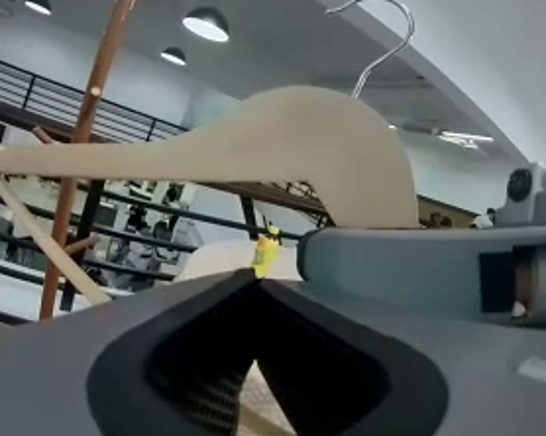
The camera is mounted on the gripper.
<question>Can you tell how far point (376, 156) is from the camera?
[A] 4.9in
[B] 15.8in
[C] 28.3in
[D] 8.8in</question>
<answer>[A] 4.9in</answer>
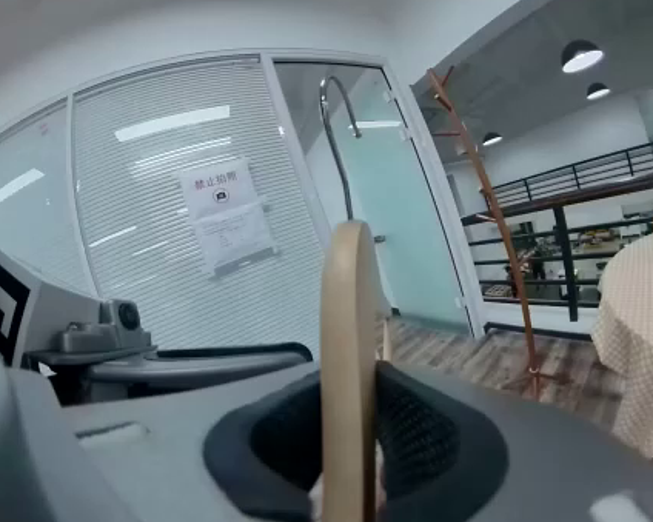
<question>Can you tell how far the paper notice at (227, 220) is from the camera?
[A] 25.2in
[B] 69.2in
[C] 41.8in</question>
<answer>[C] 41.8in</answer>
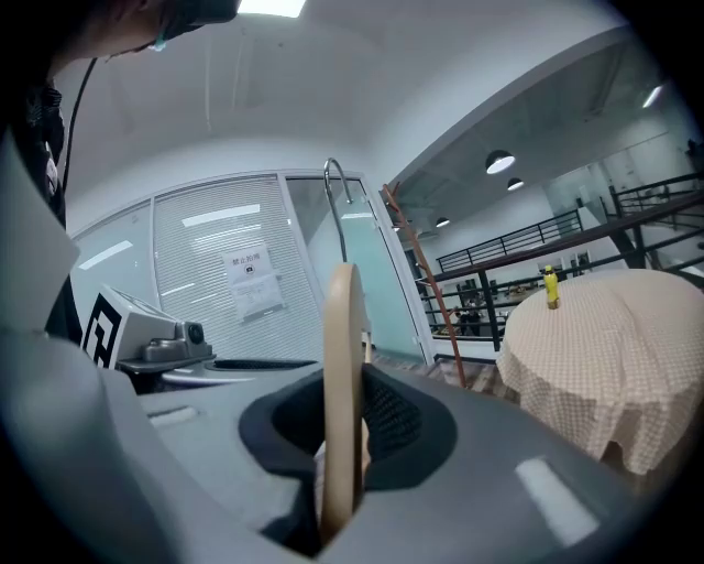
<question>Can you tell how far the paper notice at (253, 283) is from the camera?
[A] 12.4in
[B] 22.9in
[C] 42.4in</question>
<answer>[C] 42.4in</answer>
